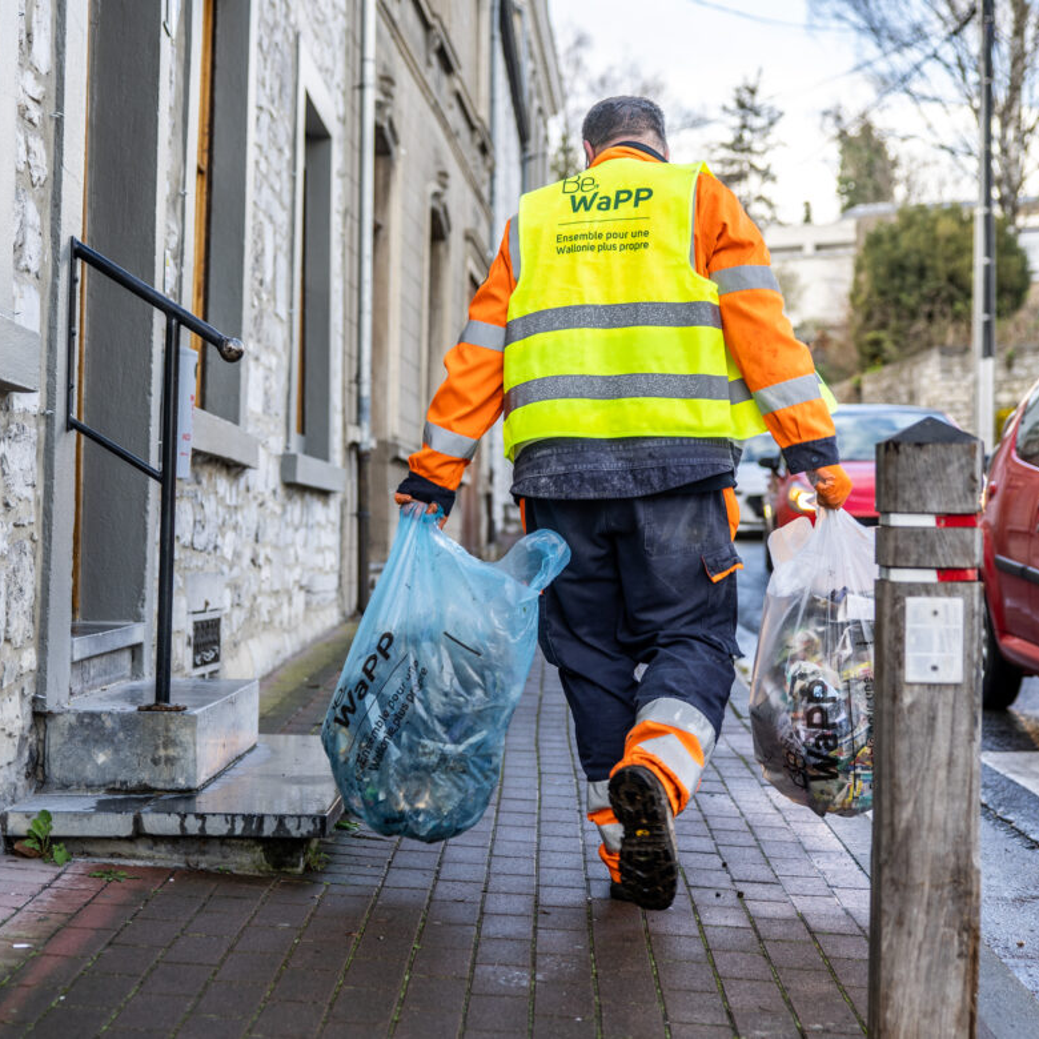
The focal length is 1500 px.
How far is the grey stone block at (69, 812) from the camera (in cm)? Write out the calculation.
Opposite edges: (4, 813), (139, 817)
True size ≈ 32.8 cm
Size in the image = sqrt((139 - 4)^2 + (817 - 813)^2) = 135 px
Distance from the camera = focal length * true size / size in the image = 1500 * 32.8 / 135 = 364.4 cm
